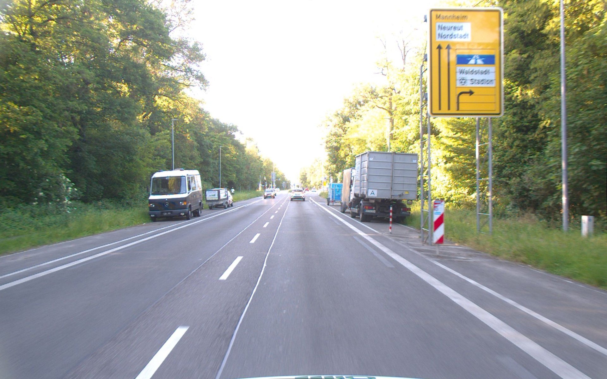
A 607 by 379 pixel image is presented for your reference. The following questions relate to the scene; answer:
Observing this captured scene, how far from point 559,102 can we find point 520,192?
228 inches

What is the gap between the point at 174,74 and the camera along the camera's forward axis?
2026 inches

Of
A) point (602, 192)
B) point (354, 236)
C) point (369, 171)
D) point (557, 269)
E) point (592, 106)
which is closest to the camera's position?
point (557, 269)

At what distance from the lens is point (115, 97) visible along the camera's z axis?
31553mm

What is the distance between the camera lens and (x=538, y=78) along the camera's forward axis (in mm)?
21712

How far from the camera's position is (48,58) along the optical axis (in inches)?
956

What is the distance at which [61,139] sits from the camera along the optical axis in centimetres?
2627

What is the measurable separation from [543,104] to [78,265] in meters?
18.8

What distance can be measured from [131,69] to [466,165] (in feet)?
69.3

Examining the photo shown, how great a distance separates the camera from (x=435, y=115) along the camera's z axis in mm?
14211

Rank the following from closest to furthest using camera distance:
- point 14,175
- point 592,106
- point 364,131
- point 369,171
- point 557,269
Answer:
point 557,269 → point 592,106 → point 369,171 → point 14,175 → point 364,131

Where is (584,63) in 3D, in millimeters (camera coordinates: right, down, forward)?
(10127, -4282, 18705)

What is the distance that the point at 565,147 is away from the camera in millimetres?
20114

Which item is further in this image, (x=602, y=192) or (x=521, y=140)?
(x=521, y=140)

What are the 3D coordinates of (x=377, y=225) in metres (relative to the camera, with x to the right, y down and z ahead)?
(2.86, 1.58, 21.31)

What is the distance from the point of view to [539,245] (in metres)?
11.3

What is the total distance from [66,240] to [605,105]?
64.2 ft

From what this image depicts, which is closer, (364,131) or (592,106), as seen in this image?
(592,106)

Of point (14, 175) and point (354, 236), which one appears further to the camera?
point (14, 175)

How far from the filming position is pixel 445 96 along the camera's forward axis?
14227 mm

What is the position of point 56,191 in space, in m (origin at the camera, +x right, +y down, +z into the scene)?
(-12.98, 0.25, 26.30)

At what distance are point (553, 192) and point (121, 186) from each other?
33094 mm

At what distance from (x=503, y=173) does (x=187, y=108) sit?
39.1 metres
